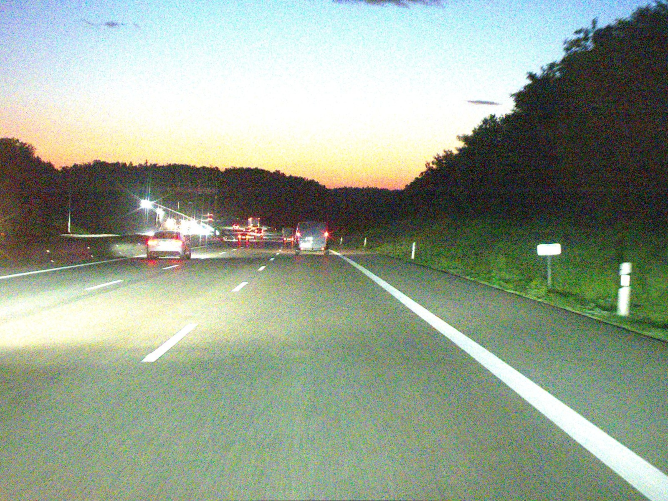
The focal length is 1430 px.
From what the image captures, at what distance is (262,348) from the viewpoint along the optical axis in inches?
709

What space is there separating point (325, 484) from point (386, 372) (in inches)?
265

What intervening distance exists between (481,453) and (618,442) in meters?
1.21

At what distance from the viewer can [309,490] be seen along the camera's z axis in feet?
27.5

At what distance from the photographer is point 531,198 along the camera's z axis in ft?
238

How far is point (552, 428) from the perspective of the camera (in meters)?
11.2

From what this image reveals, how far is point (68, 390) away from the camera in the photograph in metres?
13.2

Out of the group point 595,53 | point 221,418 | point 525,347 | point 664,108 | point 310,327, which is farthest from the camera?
point 595,53

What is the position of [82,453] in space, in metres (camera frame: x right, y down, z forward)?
(-1.68, 1.34, 9.52)

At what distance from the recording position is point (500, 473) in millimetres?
9069

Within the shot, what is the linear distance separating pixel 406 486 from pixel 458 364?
7942 mm

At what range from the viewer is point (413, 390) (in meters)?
13.6

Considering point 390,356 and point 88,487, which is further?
point 390,356

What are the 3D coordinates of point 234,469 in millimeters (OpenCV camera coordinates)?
(-631, 1374, 9034)

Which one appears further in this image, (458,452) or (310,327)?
(310,327)

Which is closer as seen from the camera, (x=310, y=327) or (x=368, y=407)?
(x=368, y=407)

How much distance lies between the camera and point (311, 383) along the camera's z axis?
1410 centimetres

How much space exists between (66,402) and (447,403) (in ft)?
10.9

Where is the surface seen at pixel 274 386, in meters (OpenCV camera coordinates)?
(-0.57, 1.30, 13.73)

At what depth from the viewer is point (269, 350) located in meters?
17.8

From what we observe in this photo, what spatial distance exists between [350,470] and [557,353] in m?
9.23

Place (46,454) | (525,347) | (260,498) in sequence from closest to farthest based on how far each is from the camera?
(260,498), (46,454), (525,347)

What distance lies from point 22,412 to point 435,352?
7183 mm
